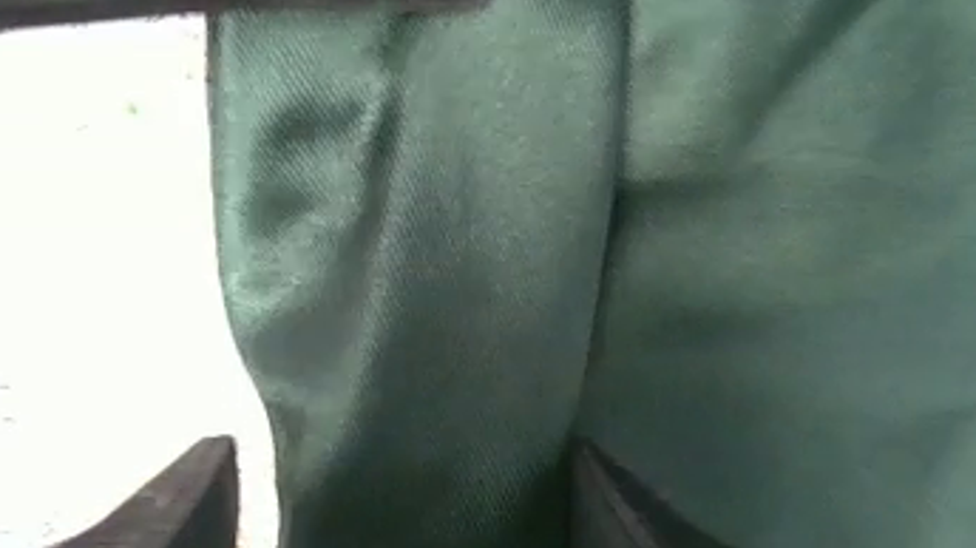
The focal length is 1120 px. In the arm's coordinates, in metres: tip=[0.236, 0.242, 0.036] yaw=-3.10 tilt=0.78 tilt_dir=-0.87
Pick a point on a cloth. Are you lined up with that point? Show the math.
Cloth: pixel (855, 171)
Where the gripper would land, going straight down: (396, 462)
Offset right in the picture: about 0.050 m
Offset up in the picture: about 0.040 m
Picture right, in the arm's axes = (cos(yaw), sin(yaw)) = (cos(-3.10), sin(-3.10)) = (-0.999, -0.042)
Picture up, in the arm's axes = (-sin(yaw), cos(yaw)) = (0.042, -0.999)
Move = offset right * picture right + offset up * picture up = 0.050 * (-0.999, -0.042) + 0.040 * (0.042, -0.999) = (-0.048, -0.042) m
Target = tip + move = (0.236, 0.242) + (-0.048, -0.042) = (0.188, 0.200) m
Distance to move = sqrt((-0.048)^2 + (-0.042)^2) = 0.064 m
Lined up (within 0.02 m)? 0.064 >= 0.02, so no
